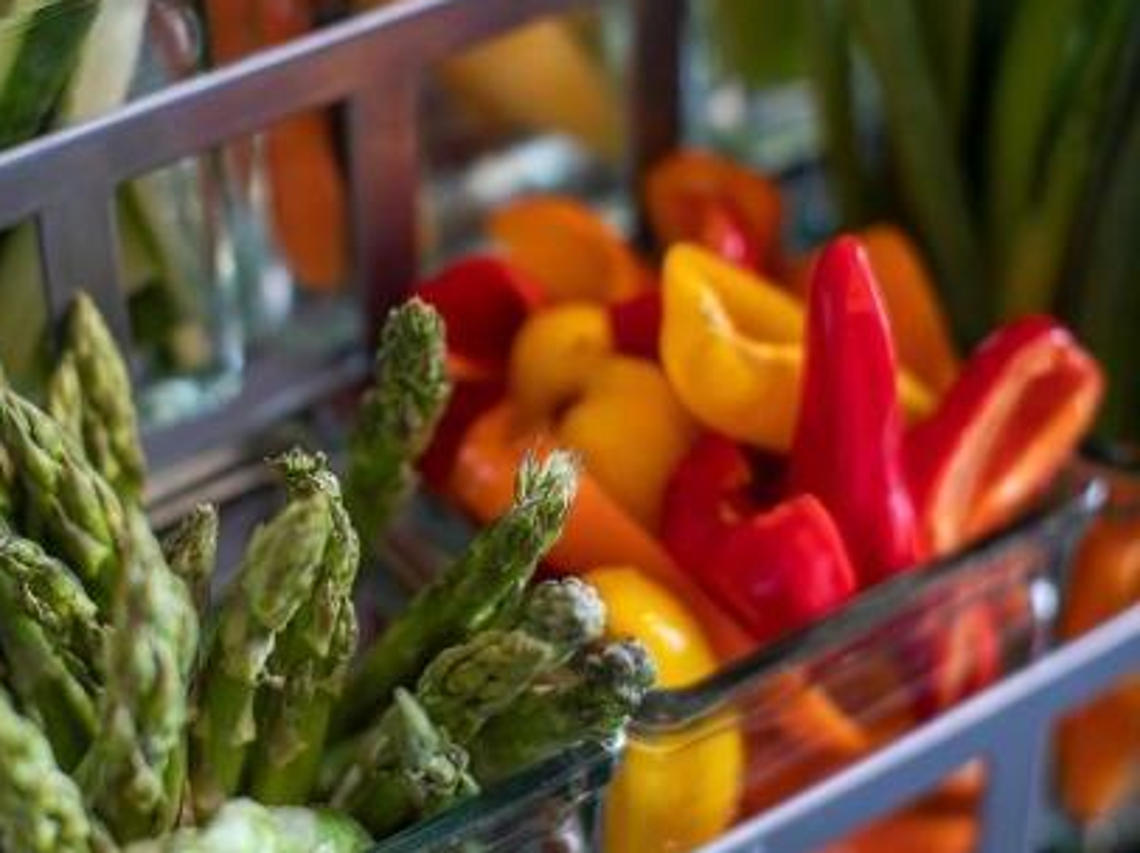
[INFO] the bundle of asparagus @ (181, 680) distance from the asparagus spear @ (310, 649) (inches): 1.2
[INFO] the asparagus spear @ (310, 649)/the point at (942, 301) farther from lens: point at (942, 301)
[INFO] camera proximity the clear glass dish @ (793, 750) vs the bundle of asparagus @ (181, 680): bundle of asparagus
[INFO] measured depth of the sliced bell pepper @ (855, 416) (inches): 24.3
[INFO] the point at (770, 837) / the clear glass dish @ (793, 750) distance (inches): 0.8
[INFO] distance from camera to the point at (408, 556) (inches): 25.8
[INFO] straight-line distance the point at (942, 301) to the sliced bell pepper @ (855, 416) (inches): 3.8
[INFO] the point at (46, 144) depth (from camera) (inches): 23.9
